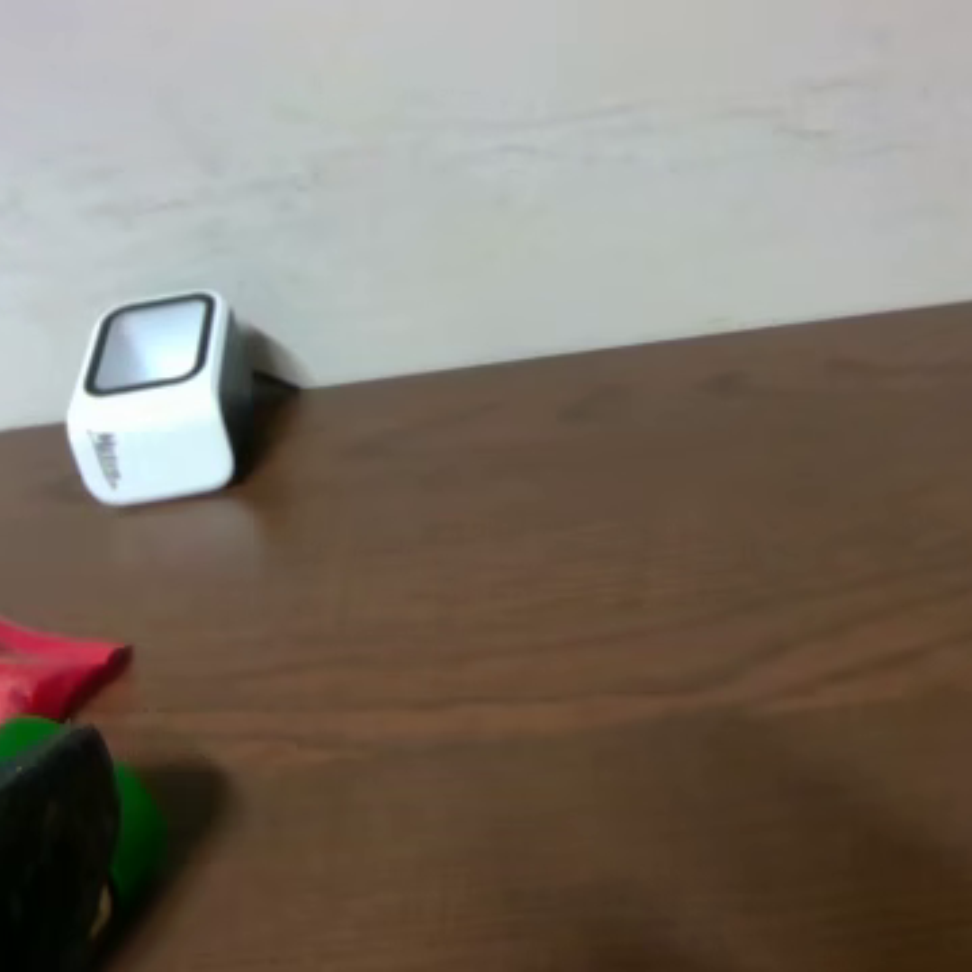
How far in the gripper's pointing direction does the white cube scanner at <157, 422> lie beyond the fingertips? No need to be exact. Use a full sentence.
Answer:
Counting only the direction the gripper points, the white cube scanner at <157, 422> is ahead of the jaw tips by 0.38 m.
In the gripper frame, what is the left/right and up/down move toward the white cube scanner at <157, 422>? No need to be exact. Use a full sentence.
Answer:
To center the white cube scanner at <157, 422> on the tool axis, the gripper moves 0.22 m to the left and 0.10 m down.
